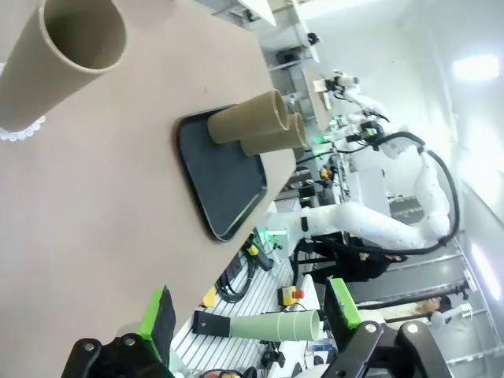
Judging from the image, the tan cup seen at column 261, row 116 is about 6.6 inches long.
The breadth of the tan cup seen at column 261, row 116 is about 2.8 inches.
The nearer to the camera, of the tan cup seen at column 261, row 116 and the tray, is the tan cup.
